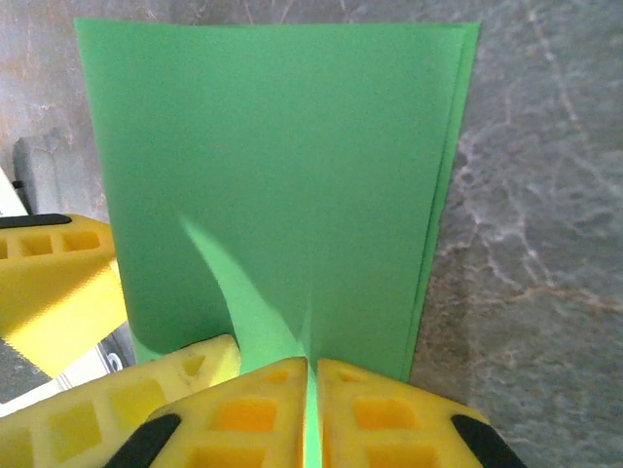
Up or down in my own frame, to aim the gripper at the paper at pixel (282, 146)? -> up
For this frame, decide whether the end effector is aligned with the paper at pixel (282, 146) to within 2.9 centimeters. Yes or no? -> no
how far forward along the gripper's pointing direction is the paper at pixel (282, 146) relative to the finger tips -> approx. 6 millimeters
